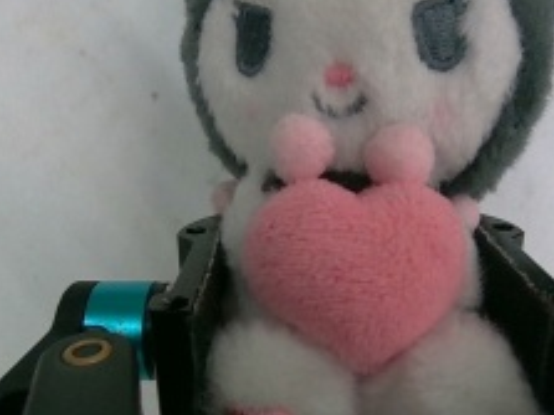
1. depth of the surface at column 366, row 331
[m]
0.075
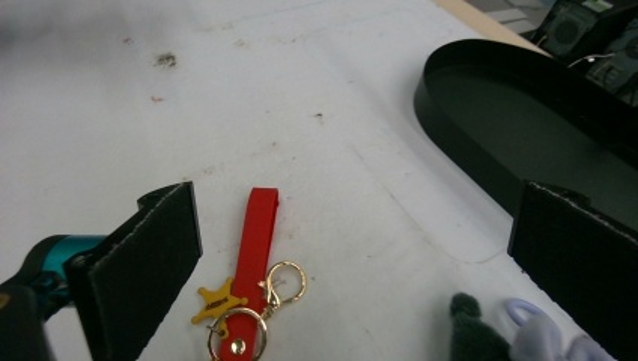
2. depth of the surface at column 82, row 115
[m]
0.258
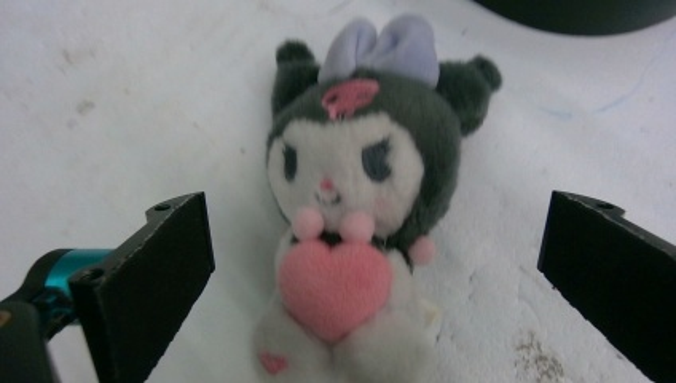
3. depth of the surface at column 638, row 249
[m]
0.065
